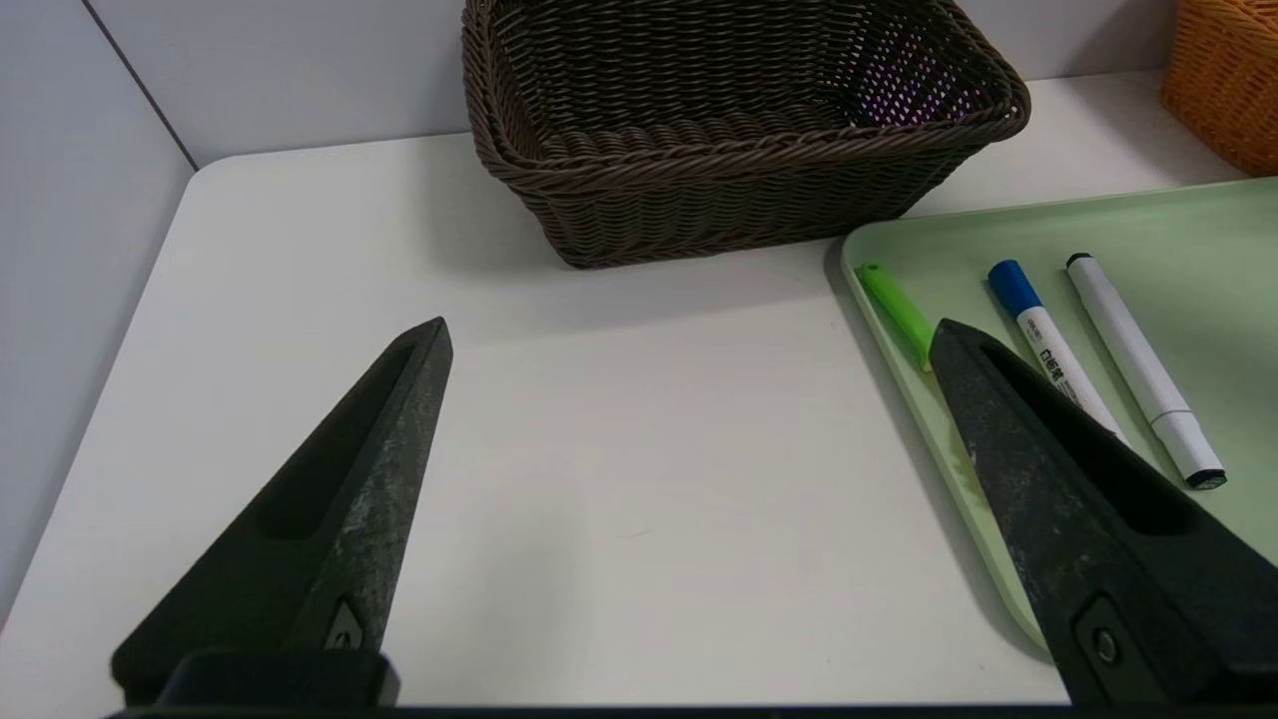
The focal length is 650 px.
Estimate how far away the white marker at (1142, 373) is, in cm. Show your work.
True span ≈ 14.5 cm
Edge pixels: (1071, 256), (1213, 488)
Span in pixels = √((1213 - 1071)² + (488 - 256)²) = 272 px
Depth = focal length × true span / span in pixels = 650 × 14.5 / 272 = 34.7 cm
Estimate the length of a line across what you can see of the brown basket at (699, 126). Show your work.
True span ≈ 27.3 cm
Edge pixels: (474, 133), (1013, 133)
Span in pixels = 1013 - 474 = 539 px
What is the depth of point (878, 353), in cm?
36.1
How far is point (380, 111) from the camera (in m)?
0.47
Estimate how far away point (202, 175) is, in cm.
47.1
